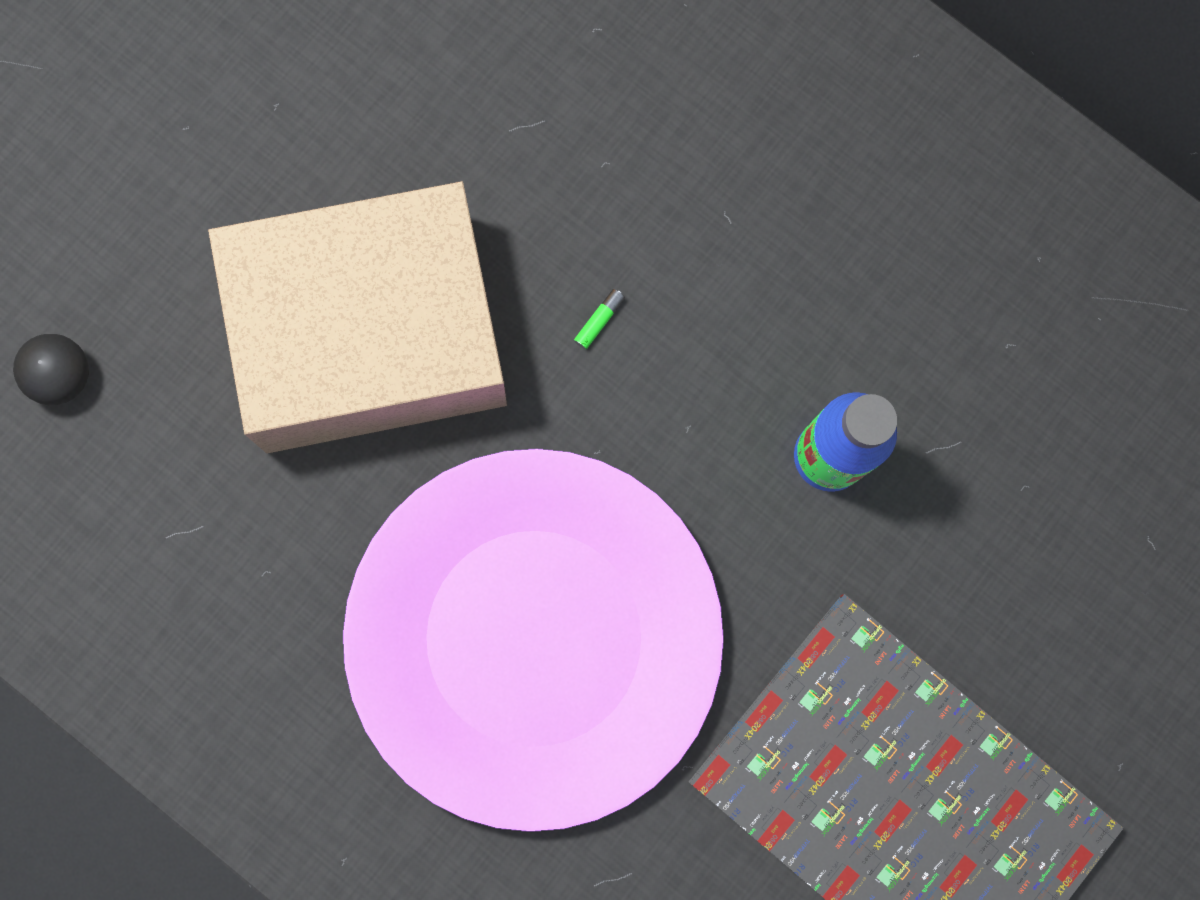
> How far back from the lens is the ball at <51, 369>, in mm? Roughly is fine. Number only.
1014
> What's the camera depth reading for the book at <897, 780>, in mm? Roughly is fine. Number only.
1023
> I want to know how far the spot at pixel <497, 857> is from the camera. Report lengths in mm. Roughly is fine. Number only.
1020
> From this vantage point, how far off is the box at <357, 318>, in mm? Roughly is fine. Number only.
991
